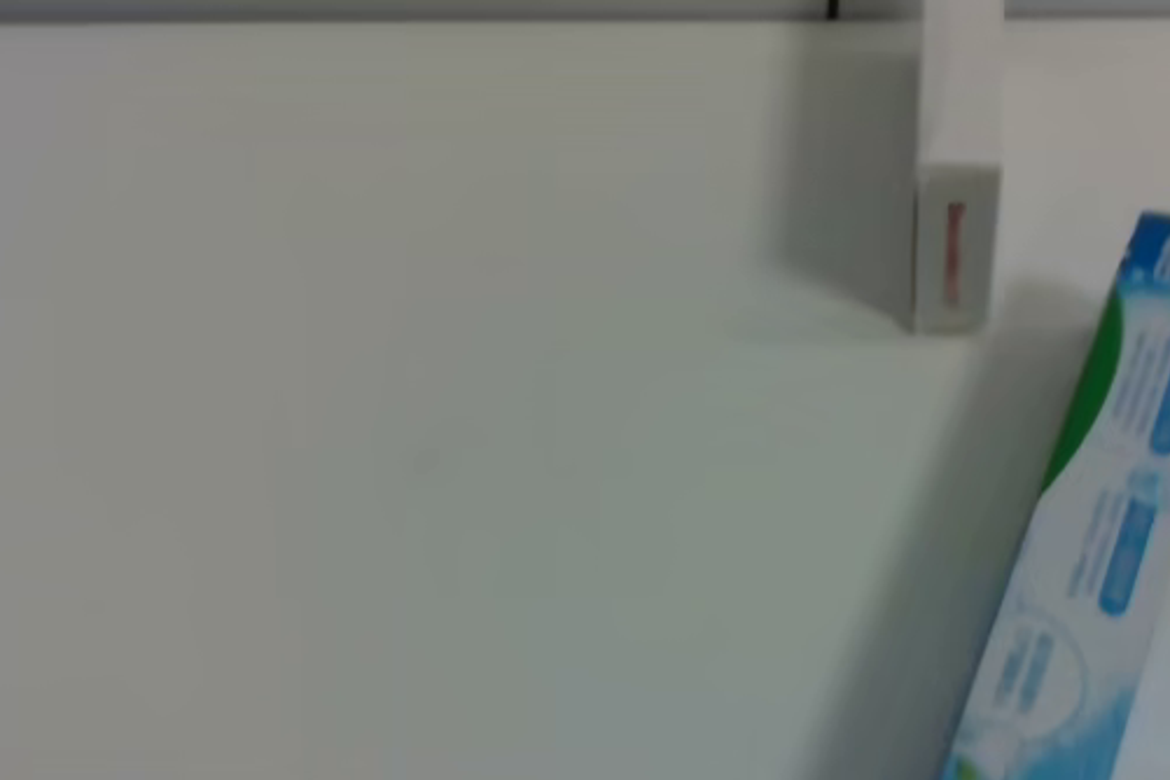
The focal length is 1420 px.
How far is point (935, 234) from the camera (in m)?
0.469
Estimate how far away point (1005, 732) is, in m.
0.365
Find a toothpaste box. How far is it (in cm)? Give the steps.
Pixel: (1082, 585)
Opposite edges: (1019, 560), (1160, 610)
Span in the image = √((1160 - 1019)² + (610 - 560)²) = 150 px
Physical span ≈ 4.0 cm
Depth = focal length · physical span / span in the image = 1420 · 4.0 / 150 = 37.9 cm
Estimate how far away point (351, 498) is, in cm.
45.9
